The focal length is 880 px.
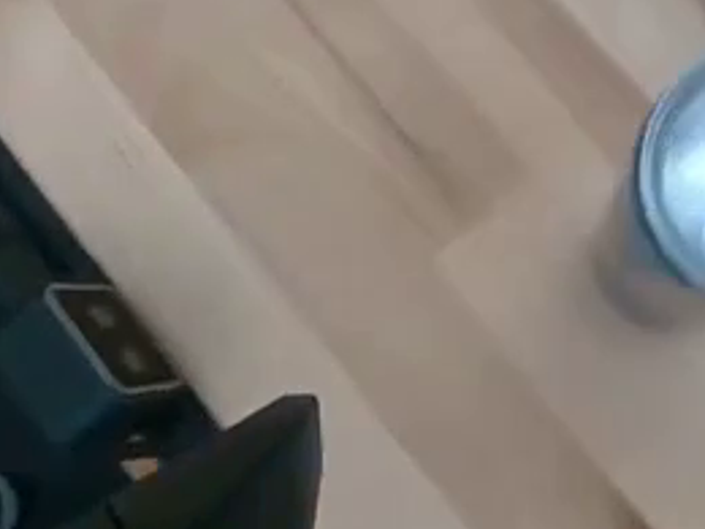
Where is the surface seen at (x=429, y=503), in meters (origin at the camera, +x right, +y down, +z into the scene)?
(0.027, 0.080, 0.294)

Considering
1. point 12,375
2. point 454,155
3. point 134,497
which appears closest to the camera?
point 134,497

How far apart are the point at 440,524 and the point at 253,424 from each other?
212 mm

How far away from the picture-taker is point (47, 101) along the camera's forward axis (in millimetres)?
339

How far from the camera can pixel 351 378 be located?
30.4 cm

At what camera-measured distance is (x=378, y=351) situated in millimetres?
303

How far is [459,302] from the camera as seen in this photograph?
0.981 ft

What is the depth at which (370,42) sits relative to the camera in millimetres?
316

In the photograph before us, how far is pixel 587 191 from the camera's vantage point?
11.56 inches

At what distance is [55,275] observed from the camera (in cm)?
31.6

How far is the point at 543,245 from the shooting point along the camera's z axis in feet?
0.967

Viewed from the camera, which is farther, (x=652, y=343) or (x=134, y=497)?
(x=652, y=343)

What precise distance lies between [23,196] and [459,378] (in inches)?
6.80

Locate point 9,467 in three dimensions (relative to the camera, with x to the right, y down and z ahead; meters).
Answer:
(-0.447, 0.270, 1.221)

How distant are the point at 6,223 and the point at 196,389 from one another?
0.309ft

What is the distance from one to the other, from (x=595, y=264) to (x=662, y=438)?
6.2 centimetres

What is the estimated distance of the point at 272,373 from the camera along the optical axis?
31.0 cm

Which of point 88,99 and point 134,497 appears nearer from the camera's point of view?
point 134,497

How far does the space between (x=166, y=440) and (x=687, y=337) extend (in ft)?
0.594

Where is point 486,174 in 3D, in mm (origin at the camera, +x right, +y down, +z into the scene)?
(47, -31, 302)

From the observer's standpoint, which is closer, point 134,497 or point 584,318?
point 134,497

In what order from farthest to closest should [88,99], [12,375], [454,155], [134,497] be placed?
[88,99] → [454,155] → [12,375] → [134,497]

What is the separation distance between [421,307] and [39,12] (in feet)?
0.597
